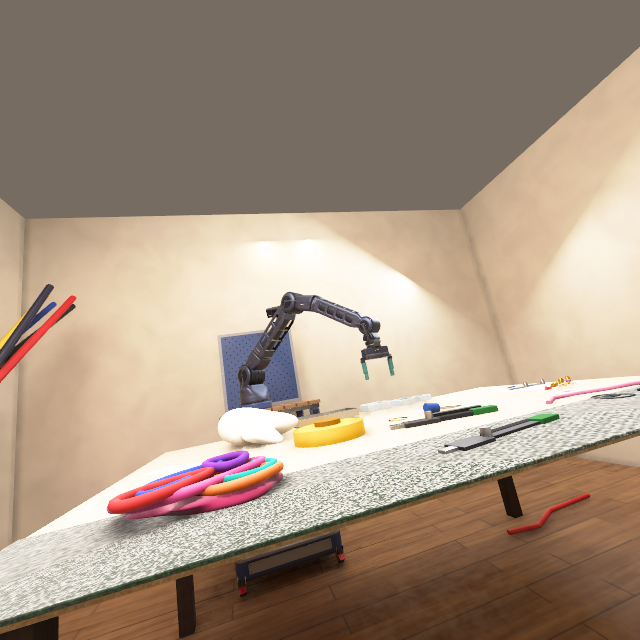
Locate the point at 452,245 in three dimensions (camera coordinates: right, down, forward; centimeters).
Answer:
(140.7, -79.1, 327.9)

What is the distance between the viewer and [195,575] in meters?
1.754

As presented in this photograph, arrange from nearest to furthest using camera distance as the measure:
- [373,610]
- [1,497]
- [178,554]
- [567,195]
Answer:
[178,554]
[373,610]
[1,497]
[567,195]

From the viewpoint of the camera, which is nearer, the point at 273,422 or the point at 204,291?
the point at 273,422

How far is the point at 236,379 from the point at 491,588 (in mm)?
1785

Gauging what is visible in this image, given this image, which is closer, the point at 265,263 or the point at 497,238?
the point at 265,263

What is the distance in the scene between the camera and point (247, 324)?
256.2 cm

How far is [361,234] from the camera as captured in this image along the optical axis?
305.1 centimetres

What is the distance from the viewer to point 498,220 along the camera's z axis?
2.973 metres

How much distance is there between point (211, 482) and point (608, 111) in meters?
3.091

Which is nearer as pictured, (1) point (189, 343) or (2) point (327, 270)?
(1) point (189, 343)

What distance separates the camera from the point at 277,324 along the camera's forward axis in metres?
1.736

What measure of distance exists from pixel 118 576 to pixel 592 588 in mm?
1648

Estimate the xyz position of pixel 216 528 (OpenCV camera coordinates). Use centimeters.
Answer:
(-14.1, 28.3, 42.0)

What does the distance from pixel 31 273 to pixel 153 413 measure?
1.386 m

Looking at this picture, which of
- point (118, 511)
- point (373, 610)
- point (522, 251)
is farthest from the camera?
point (522, 251)

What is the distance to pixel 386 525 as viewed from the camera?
6.361 feet

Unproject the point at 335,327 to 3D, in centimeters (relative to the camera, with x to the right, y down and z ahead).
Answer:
(13.7, 6.6, 273.5)

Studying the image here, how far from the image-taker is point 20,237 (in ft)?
7.547

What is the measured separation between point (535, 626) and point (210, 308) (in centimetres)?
247.0

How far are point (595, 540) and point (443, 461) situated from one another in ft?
5.191

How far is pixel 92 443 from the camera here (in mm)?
2109

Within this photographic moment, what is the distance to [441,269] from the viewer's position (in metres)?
3.165
